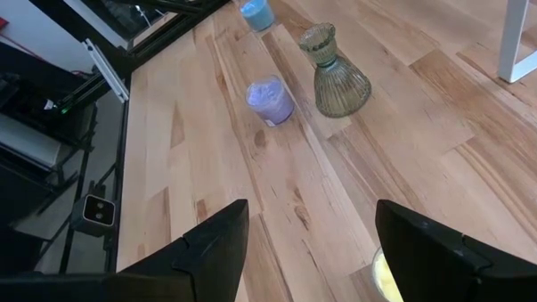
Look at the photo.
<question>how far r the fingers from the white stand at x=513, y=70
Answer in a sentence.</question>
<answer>The fingertips are 26.2 cm from the white stand at x=513, y=70.</answer>
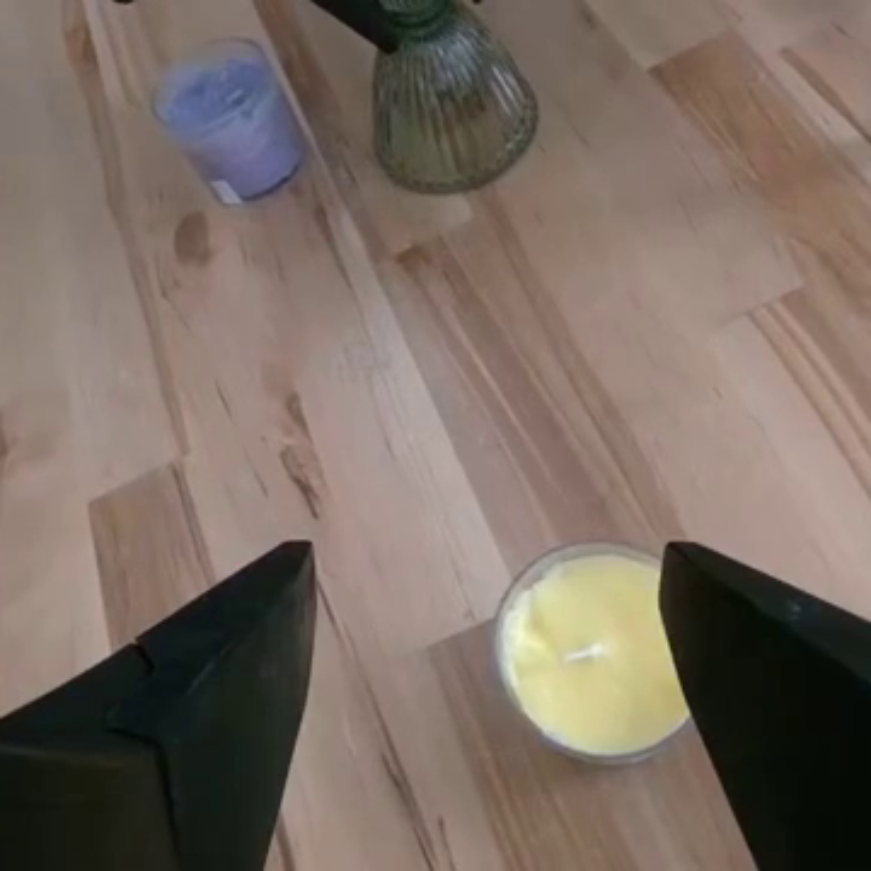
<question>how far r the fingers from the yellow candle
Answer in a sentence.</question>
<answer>The fingertips are 9.2 cm from the yellow candle.</answer>
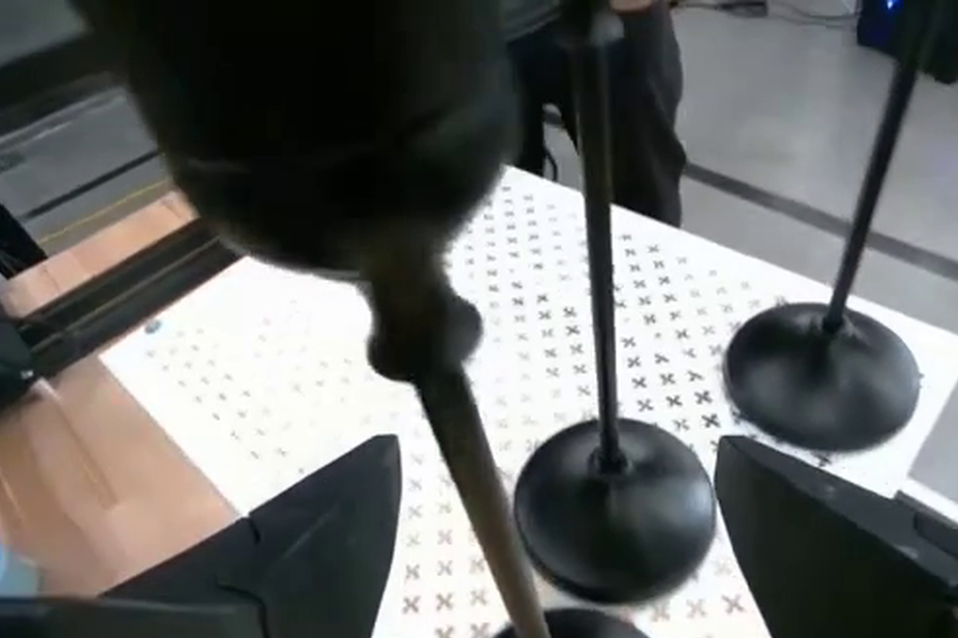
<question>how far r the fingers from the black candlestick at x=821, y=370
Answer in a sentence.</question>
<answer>The fingertips are 15.0 cm from the black candlestick at x=821, y=370.</answer>
